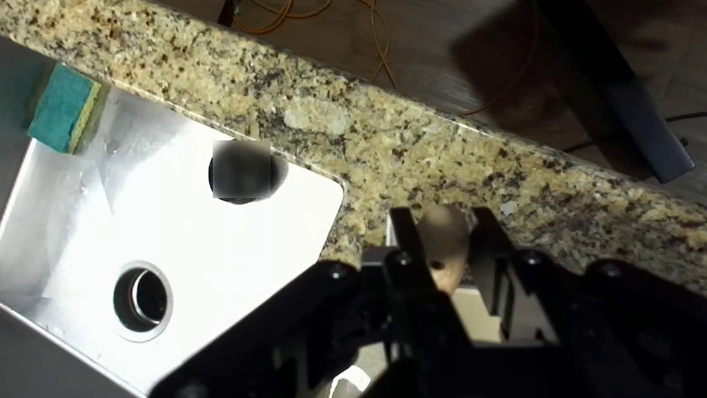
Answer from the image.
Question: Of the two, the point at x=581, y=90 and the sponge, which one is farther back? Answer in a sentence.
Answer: The point at x=581, y=90 lies farther out.

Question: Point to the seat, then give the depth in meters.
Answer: This photo doesn't show any seat.

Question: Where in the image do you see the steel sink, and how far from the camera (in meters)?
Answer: x=202, y=272, 0.64 m

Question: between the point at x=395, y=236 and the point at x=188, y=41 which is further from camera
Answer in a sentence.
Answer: It's the point at x=188, y=41.

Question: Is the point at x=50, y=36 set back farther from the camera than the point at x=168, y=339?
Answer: No.

